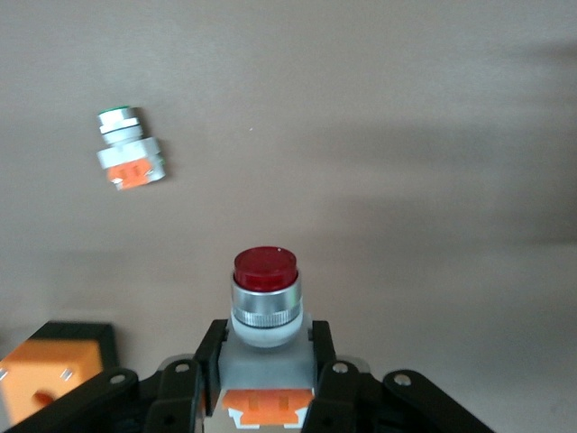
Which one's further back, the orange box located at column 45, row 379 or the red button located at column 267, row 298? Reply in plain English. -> The orange box is more distant.
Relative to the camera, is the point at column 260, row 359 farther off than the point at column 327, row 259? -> Nope
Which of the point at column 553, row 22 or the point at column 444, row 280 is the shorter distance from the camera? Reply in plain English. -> The point at column 553, row 22 is nearer.
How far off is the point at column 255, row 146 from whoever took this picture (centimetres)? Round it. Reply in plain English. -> Roughly 30 cm from the viewpoint.
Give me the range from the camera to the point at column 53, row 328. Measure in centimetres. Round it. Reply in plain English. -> Around 35 cm.
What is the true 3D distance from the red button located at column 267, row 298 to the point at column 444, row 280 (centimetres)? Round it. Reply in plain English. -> Best guess: 26 cm.
